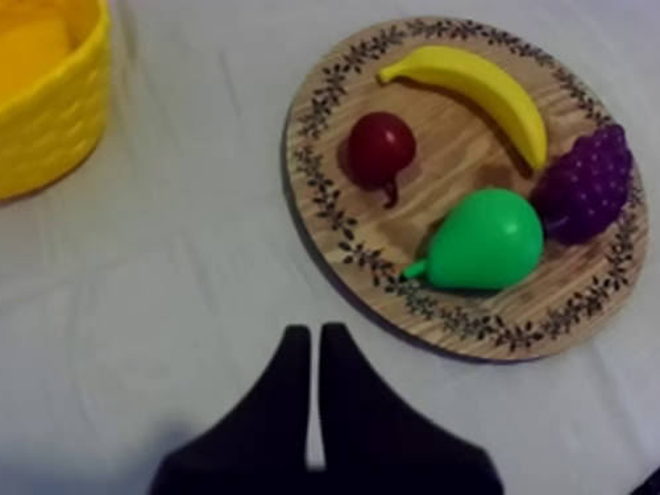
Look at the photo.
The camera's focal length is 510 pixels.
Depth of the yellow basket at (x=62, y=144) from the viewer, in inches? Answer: 12.8 in
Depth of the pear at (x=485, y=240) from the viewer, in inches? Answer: 12.6 in
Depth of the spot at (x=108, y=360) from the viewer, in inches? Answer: 12.5 in
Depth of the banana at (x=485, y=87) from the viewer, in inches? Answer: 15.9 in
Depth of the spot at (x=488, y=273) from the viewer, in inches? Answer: 12.9 in
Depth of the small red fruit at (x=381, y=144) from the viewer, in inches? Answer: 13.9 in
